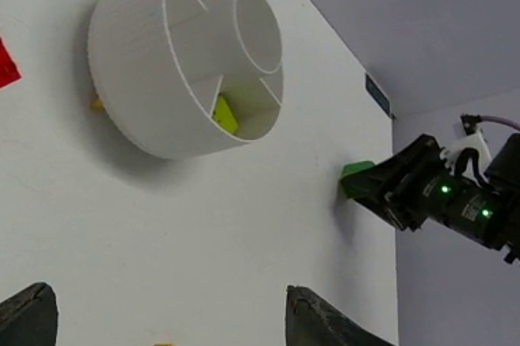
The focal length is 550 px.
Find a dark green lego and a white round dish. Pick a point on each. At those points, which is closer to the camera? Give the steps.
Dark green lego: at (356, 167), depth ~ 75.3 cm
White round dish: at (149, 65), depth ~ 35.6 cm
Comparison: 35.6 < 75.3
Closer to the camera: white round dish
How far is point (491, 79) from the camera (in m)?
0.882
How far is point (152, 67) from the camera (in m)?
0.357
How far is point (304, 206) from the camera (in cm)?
66.0
